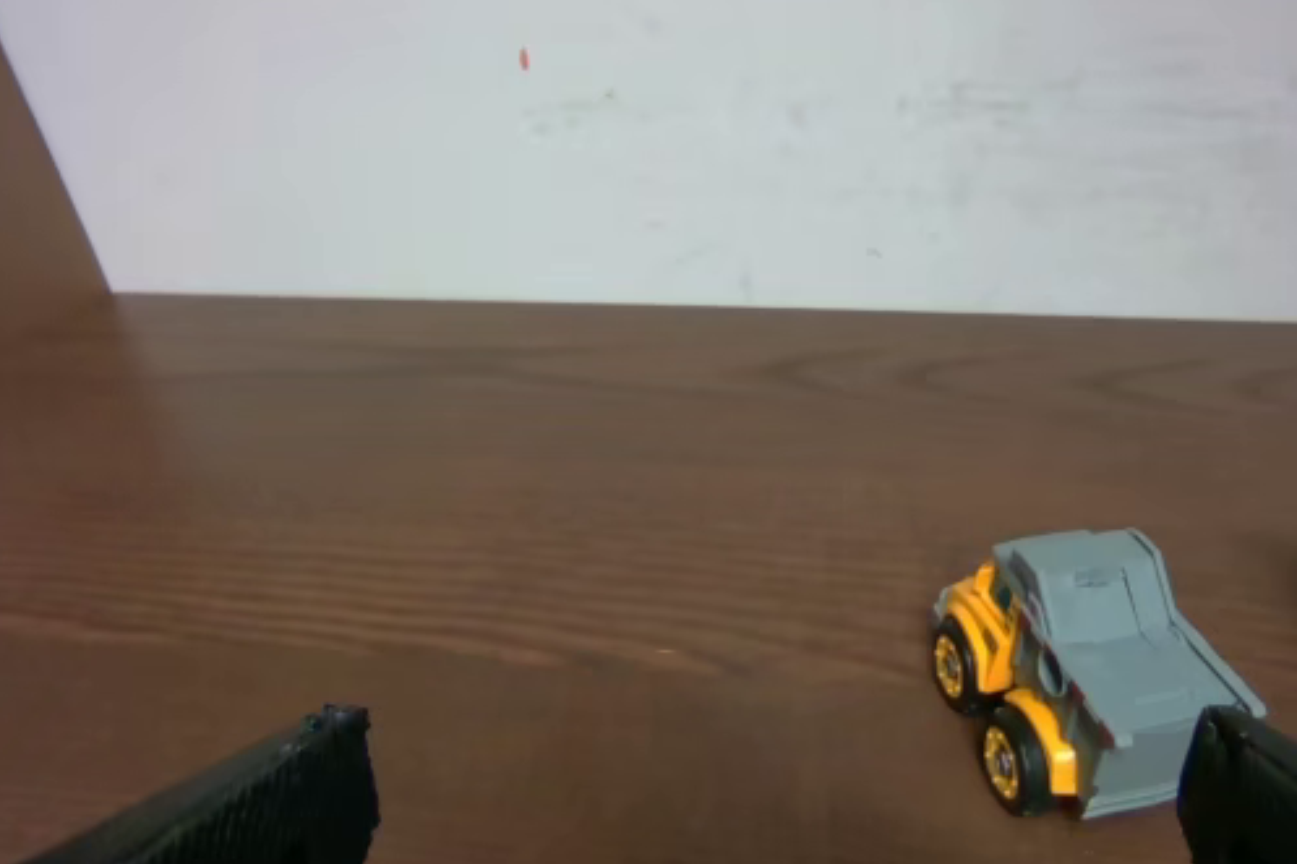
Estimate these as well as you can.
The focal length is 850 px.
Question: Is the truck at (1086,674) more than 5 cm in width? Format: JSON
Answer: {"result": true}

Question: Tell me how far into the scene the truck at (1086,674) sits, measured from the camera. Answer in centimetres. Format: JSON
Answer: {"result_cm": 24.2}

